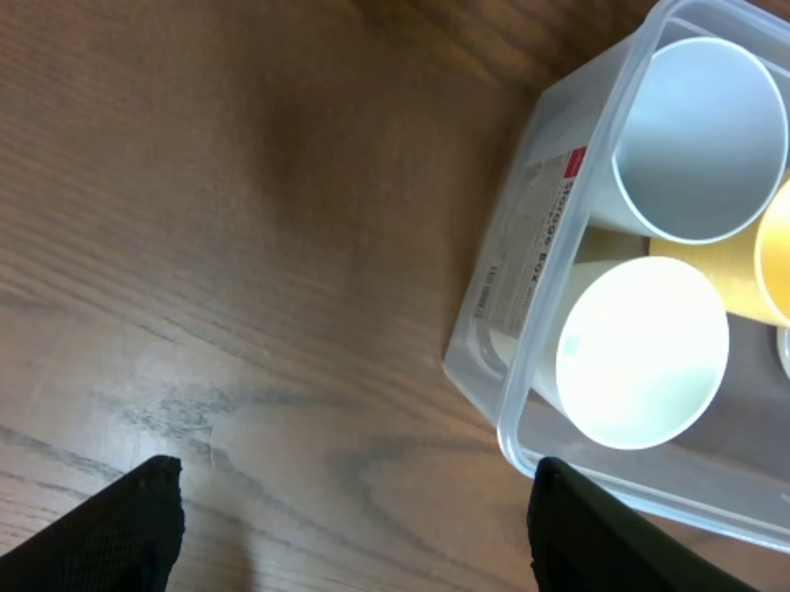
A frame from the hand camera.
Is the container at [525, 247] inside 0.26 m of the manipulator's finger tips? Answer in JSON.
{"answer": true}
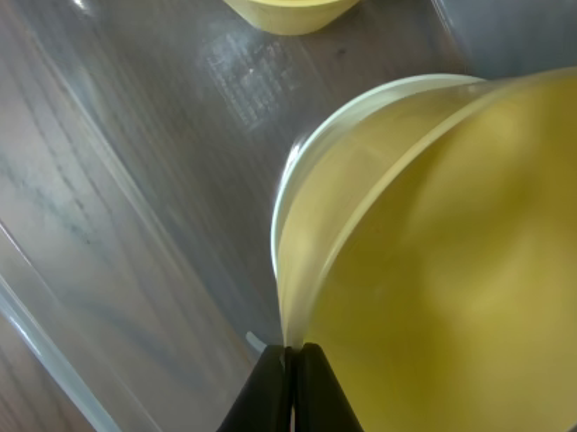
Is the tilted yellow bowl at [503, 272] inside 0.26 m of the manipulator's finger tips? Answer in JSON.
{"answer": true}
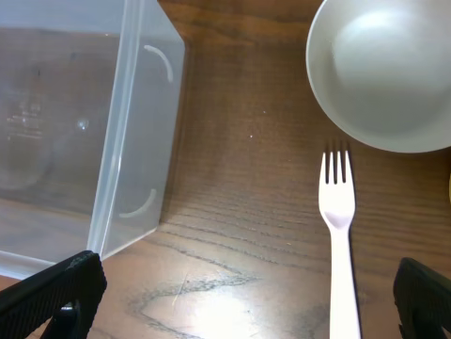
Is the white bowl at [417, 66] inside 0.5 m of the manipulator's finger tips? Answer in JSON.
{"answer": true}
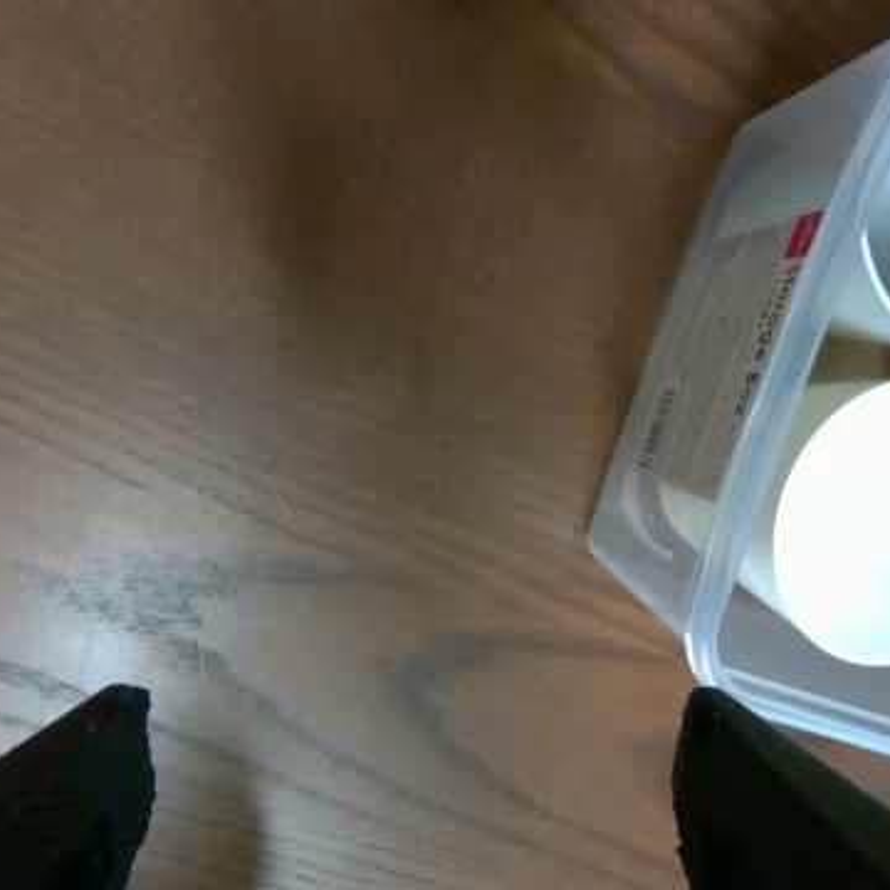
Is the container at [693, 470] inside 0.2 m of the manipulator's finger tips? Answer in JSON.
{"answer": true}
